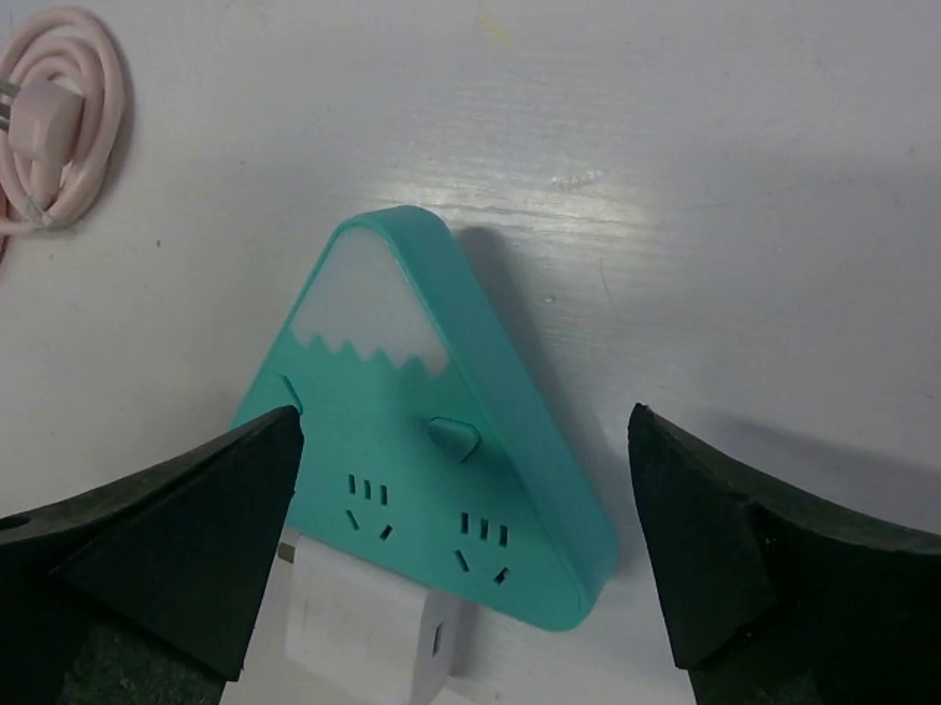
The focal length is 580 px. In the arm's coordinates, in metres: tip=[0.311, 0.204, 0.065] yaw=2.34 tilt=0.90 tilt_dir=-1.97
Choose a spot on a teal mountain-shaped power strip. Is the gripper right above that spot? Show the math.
Teal mountain-shaped power strip: pixel (443, 476)
Going straight down, the gripper lands at: (479, 414)
Offset right in the picture ≈ -0.014 m
Offset up in the picture ≈ -0.020 m
Picture right, in the arm's axes = (cos(yaw), sin(yaw)) = (cos(2.34), sin(2.34)) = (-0.696, 0.718)
Picture up, in the arm's axes = (-sin(yaw), cos(yaw)) = (-0.718, -0.696)
Move = offset right × picture right + offset up × picture up = -0.014 × (-0.696, 0.718) + (-0.020) × (-0.718, -0.696) = (0.024, 0.004) m
New position = tip + move = (0.311, 0.204) + (0.024, 0.004) = (0.335, 0.208) m
Distance to move = √(0.024² + 0.004²) = 0.024 m
Lined up (within 0.02 m)? 0.024 ≥ 0.02, so no
